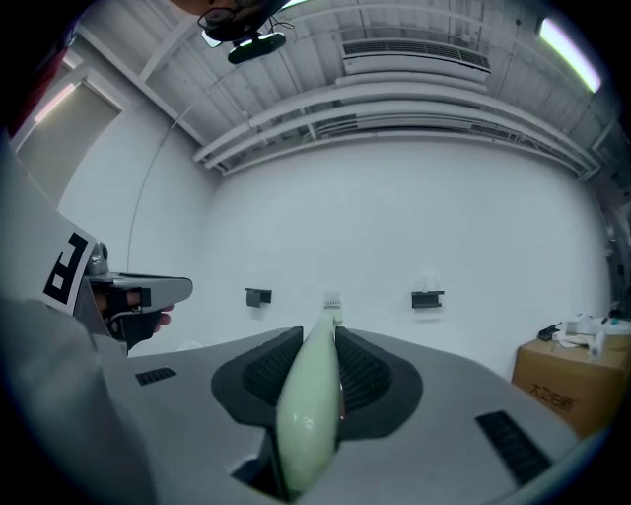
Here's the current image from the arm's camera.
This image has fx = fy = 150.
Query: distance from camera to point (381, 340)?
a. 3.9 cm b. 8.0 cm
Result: b. 8.0 cm
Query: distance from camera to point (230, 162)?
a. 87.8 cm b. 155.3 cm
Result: b. 155.3 cm
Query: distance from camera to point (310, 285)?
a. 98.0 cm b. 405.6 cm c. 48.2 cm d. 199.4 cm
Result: a. 98.0 cm
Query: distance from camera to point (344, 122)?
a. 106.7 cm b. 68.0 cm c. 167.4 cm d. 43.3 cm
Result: a. 106.7 cm
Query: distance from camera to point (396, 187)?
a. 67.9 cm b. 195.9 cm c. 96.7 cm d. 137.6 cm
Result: c. 96.7 cm
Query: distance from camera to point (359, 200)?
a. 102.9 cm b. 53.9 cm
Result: a. 102.9 cm
